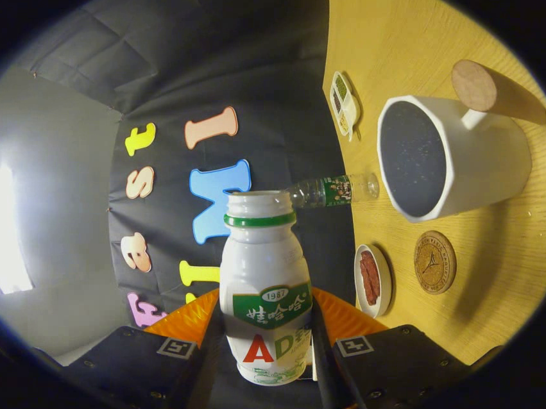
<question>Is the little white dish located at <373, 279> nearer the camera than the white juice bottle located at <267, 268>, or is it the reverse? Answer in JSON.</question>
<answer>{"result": "white juice bottle"}</answer>
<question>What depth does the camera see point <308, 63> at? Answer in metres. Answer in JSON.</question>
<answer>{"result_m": 0.776}</answer>
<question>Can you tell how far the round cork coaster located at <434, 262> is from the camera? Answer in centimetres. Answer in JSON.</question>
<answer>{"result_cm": 20.3}</answer>
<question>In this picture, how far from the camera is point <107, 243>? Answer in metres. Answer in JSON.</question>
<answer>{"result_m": 1.028}</answer>
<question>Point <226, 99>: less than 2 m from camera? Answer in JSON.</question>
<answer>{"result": true}</answer>
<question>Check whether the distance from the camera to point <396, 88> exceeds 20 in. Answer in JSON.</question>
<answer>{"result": false}</answer>
